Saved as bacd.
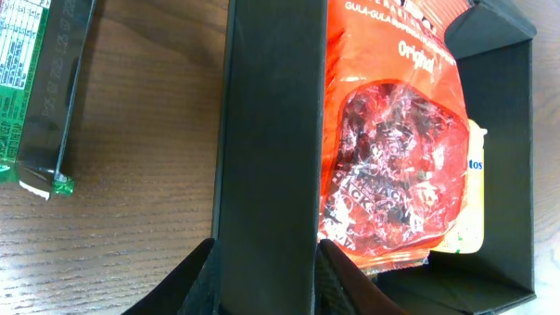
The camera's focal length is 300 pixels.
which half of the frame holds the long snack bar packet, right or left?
Left.

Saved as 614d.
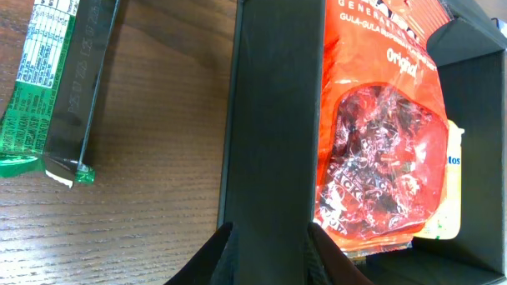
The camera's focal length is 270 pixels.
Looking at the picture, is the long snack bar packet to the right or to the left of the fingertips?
Left.

